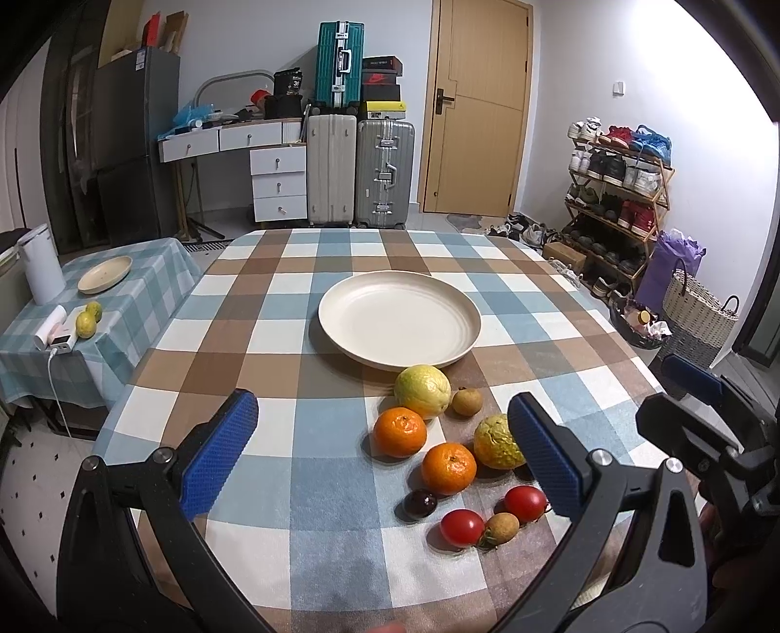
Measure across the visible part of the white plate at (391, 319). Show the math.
True size ≈ 19.8 cm
Opposite edges: (320, 320), (480, 320)
Size in the image = 480 - 320 = 160 px
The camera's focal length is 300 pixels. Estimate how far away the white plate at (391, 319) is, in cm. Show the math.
Depth = focal length × true size / size in the image = 300 × 19.8 / 160 = 37.1 cm
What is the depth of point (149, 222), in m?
1.569
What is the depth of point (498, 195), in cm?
257.2
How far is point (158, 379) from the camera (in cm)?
26.4
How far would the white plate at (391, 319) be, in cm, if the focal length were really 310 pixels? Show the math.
Depth = focal length × true size / size in the image = 310 × 19.8 / 160 = 38.4 cm
